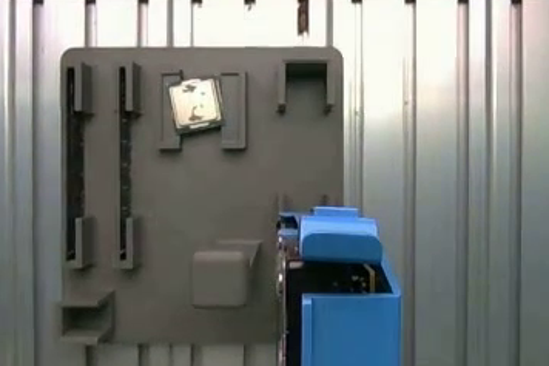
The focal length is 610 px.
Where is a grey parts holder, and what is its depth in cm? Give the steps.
Pixel: (171, 210)
Endpoints: (202, 48), (202, 343)
Size in pixels = 343 − 48 = 295 px
Real size ≈ 21.6 cm
Distance from the camera = focal length × real size ÷ size in pixels = 610 × 21.6 ÷ 295 = 44.7 cm
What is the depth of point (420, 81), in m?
0.454
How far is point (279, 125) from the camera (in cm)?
44.6
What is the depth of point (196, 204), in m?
0.446
